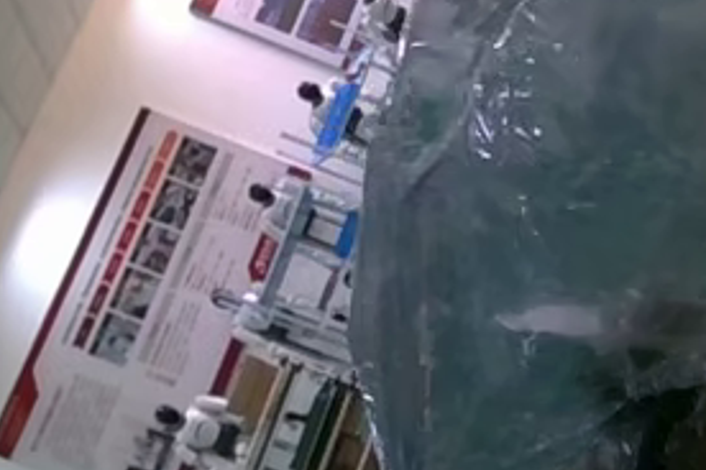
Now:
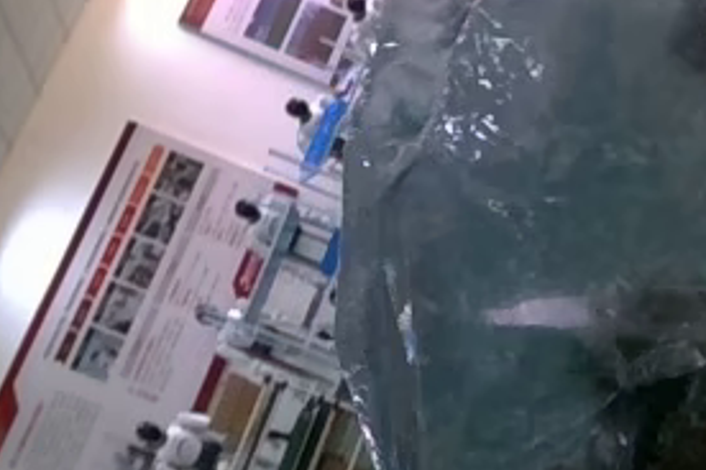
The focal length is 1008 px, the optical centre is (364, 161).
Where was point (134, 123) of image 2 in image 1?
[147, 110]
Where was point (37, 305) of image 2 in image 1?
[54, 291]
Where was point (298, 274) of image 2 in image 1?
[312, 257]
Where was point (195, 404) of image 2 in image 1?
[213, 387]
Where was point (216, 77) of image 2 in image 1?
[227, 62]
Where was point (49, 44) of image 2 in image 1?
[61, 32]
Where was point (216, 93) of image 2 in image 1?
[228, 78]
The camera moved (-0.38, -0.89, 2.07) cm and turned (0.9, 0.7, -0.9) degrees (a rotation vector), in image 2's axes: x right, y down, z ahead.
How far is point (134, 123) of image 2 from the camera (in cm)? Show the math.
In image 1: (147, 110)
Lens distortion: small
Without the rotation = (147, 110) rotated by (-0.9, -0.7, 0.9) degrees = (135, 122)
Disparity in x = 135 - 134 = 1 px, too small to triangulate
Depth by eye ~ 826.9 cm
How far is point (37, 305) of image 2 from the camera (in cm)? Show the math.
In image 1: (54, 291)
Lens distortion: small
Without the rotation = (54, 291) rotated by (-0.9, -0.7, 0.9) degrees = (38, 303)
Disparity in y = 303 - 305 = -2 px, too small to triangulate
Depth by eye ~ 790.0 cm
